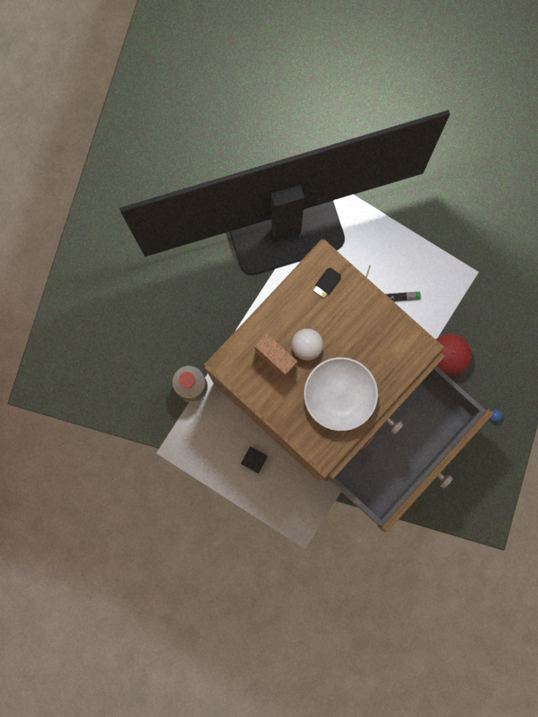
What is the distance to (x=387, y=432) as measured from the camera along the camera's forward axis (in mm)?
2163

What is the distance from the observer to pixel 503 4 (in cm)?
237.9

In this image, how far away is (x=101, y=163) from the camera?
7.688ft

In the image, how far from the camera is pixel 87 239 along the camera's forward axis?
2.324 meters

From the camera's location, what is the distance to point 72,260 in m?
2.319

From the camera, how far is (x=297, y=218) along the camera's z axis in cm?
218.1

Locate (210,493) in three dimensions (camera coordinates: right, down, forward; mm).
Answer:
(-161, 371, 3154)

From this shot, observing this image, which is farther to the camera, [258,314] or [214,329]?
[214,329]

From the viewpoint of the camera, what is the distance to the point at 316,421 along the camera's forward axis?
6.452ft

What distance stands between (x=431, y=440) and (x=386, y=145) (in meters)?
0.562

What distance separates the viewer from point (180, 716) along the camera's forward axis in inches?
121.35

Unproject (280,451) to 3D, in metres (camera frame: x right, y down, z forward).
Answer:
(0.023, 0.184, 2.270)

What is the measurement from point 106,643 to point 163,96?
1.527 metres

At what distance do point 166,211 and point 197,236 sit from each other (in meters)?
0.243

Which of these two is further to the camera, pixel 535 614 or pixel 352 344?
pixel 535 614

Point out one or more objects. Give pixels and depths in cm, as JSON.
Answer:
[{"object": "monitor", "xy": [283, 197], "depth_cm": 204.5}, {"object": "box", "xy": [275, 356], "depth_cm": 190.9}]

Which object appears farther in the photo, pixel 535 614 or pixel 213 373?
pixel 535 614

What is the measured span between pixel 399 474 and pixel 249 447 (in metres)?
0.297
